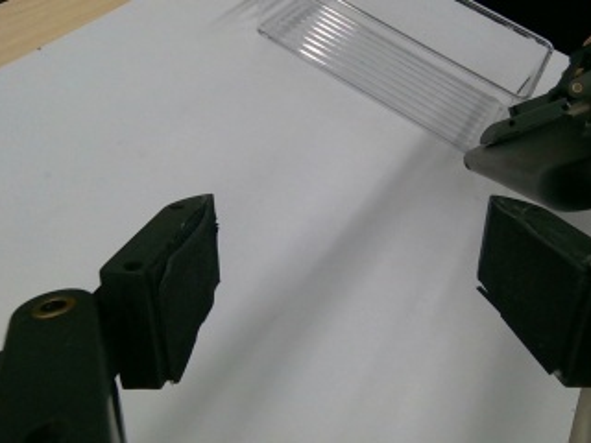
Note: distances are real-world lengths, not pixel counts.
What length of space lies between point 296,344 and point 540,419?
16.7 cm

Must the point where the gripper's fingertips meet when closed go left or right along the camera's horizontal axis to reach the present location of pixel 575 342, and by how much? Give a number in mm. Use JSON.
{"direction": "right", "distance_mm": 34}

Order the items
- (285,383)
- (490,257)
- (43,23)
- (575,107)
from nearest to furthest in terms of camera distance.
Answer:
(490,257) < (575,107) < (285,383) < (43,23)

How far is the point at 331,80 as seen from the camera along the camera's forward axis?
1.260 ft

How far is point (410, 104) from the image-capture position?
0.380 m

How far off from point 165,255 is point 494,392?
10.12 inches

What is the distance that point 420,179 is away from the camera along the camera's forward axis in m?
0.336

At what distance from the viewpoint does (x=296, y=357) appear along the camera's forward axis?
0.820 ft

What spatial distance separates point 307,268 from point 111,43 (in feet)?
0.894

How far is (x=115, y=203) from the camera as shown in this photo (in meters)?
0.288

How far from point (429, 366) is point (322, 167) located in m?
0.171

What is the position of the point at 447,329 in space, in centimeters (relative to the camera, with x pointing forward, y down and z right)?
(27.1, 7.5, 10.6)

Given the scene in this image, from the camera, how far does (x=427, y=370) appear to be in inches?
10.06

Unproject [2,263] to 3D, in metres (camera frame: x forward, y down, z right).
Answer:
(0.257, 0.026, -0.179)

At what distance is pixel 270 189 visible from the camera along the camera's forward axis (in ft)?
1.021

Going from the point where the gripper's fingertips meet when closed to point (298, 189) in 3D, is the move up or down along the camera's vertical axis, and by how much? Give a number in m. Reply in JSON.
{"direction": "up", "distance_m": 0.032}

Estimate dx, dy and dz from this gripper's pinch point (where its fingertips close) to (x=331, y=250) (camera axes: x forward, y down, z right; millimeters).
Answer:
(180, 14, 8)

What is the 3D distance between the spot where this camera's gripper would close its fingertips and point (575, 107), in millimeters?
156

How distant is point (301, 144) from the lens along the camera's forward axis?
338 mm

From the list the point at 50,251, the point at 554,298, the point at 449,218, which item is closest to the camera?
the point at 554,298

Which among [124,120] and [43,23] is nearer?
[124,120]

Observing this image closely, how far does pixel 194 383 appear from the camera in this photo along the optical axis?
236 millimetres

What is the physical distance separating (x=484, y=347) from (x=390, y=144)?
0.184 meters

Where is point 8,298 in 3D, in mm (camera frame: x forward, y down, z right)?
(247, 45, -169)

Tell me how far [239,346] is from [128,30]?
31.0 centimetres

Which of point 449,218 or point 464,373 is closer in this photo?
point 464,373

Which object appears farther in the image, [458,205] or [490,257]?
[458,205]
